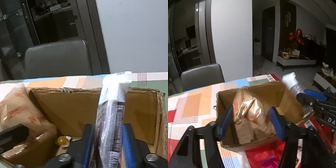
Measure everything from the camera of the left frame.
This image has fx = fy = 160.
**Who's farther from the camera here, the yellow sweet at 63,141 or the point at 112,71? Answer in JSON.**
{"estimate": "point at 112,71"}

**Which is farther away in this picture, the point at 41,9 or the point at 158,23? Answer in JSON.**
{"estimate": "point at 41,9"}

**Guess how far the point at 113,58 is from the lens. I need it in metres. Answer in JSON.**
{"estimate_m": 1.357}

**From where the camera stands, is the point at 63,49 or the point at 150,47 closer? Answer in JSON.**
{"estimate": "point at 63,49"}

